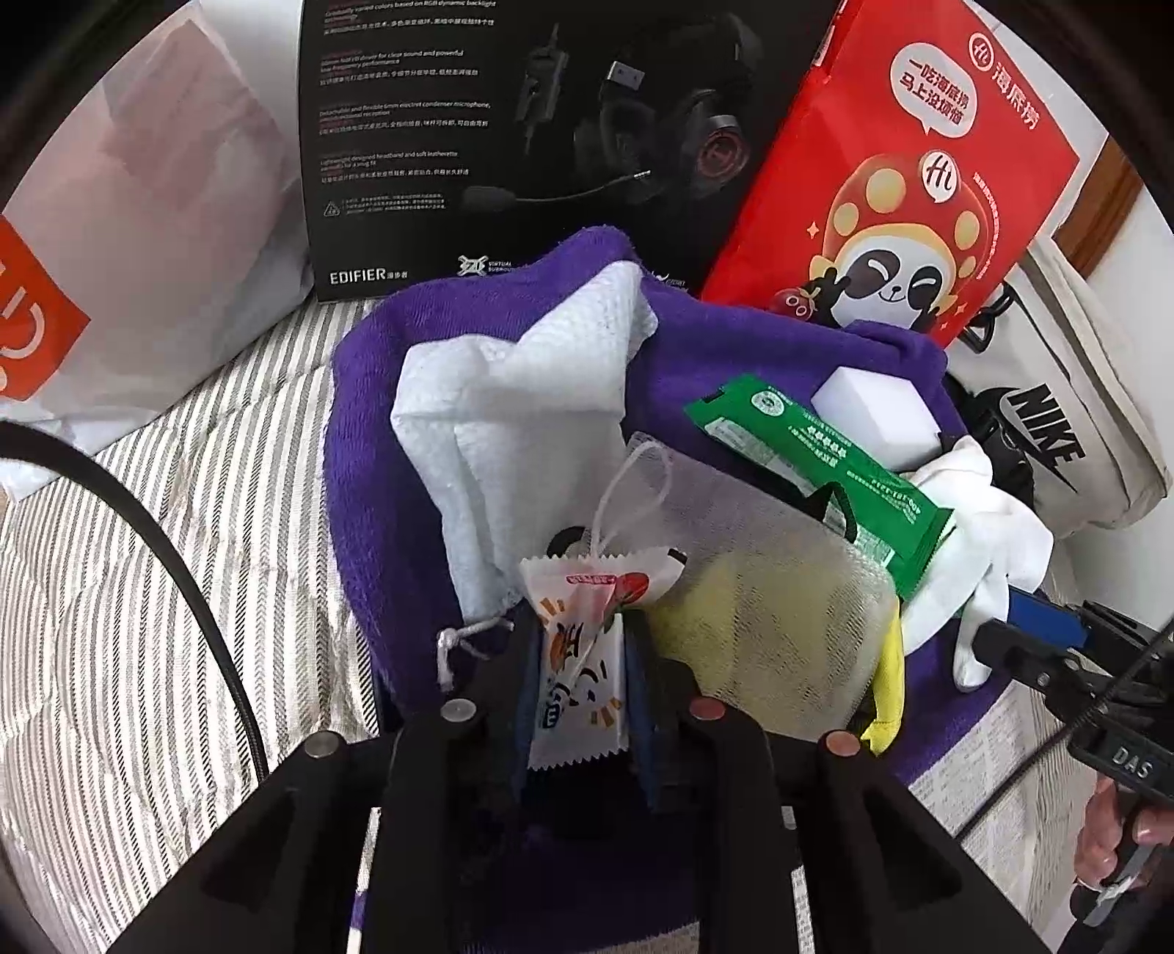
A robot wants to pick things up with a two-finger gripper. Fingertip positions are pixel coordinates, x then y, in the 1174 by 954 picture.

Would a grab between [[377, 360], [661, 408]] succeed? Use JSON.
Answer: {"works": true}

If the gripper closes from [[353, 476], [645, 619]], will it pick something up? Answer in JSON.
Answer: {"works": false, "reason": "misses"}

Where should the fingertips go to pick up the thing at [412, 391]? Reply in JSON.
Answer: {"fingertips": [[477, 327], [704, 425]]}

